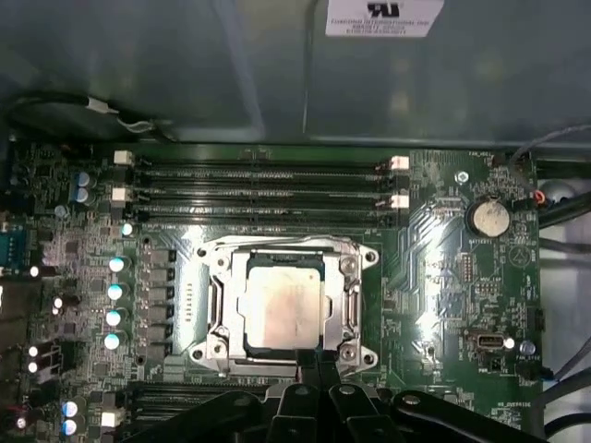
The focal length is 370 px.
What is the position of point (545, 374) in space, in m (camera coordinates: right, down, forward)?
(0.130, 0.077, 0.187)

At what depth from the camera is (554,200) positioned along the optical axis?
220 mm

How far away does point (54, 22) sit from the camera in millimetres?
109

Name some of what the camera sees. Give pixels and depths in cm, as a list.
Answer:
- cpu cover (219,297): 19.9 cm
- computer case (186,75): 14.1 cm
- round coin battery (488,219): 20.0 cm

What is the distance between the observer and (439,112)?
16.5cm

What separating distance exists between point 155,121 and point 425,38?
0.141m

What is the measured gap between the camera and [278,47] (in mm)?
118

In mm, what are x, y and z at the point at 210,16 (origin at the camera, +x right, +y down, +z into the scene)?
(-24, -60, 103)

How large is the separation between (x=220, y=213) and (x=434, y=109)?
0.121 meters

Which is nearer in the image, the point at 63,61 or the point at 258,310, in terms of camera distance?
the point at 63,61

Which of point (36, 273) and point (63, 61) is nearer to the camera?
point (63, 61)

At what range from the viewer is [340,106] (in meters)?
0.163

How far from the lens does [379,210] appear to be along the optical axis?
7.97 inches

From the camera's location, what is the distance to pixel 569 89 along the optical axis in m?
0.139

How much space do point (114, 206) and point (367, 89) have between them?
5.59 inches

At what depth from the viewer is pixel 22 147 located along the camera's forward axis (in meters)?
0.211

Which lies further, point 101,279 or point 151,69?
point 101,279

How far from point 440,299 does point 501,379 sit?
0.179ft
